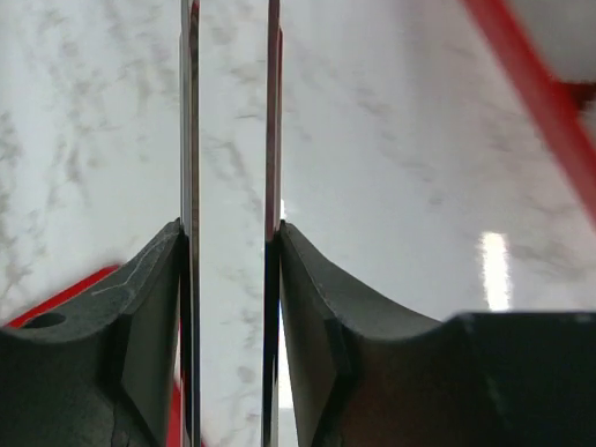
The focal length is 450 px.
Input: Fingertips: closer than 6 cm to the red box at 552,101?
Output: no
